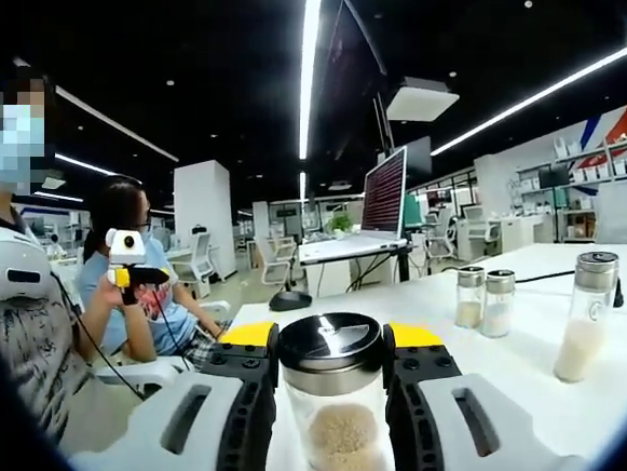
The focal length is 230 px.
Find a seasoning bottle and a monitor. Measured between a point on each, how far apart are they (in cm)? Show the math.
Seasoning bottle: at (496, 325), depth ≈ 22.2 cm
Monitor: at (385, 180), depth ≈ 66.5 cm
Offset across the image ≈ 27.1 cm
Depth offset = 66.5 − 22.2 = 44.3 cm
Straight-line distance = √(offset across the image² + depth offset²) = √(27.1² + 44.3²) = 51.9 cm
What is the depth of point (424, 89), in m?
2.43
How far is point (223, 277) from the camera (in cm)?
431.1
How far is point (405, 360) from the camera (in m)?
0.07
